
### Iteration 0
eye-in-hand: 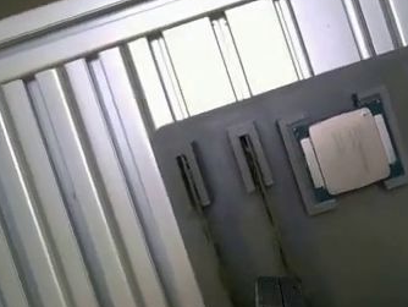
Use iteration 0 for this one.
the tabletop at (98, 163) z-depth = 29.8 centimetres

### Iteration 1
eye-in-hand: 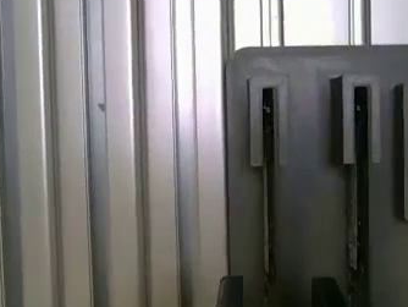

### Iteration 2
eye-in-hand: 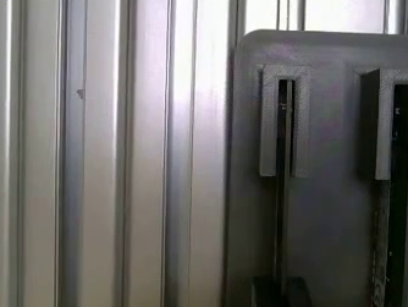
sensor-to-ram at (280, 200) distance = 16.5 centimetres
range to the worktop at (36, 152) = 18.4 centimetres

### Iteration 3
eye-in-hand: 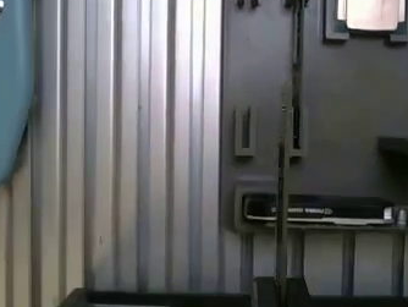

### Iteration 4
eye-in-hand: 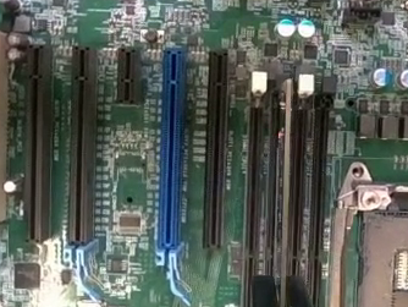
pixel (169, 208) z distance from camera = 22.0 centimetres
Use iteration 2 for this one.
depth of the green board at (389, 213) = 15.2 centimetres
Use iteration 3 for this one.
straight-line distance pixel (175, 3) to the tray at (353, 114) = 15.8 centimetres
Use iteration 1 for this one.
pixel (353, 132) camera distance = 18.4 centimetres
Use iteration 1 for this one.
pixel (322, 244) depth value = 20.9 centimetres
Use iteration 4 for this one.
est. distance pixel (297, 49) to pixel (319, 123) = 3.7 centimetres
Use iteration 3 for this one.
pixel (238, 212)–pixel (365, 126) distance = 11.7 centimetres
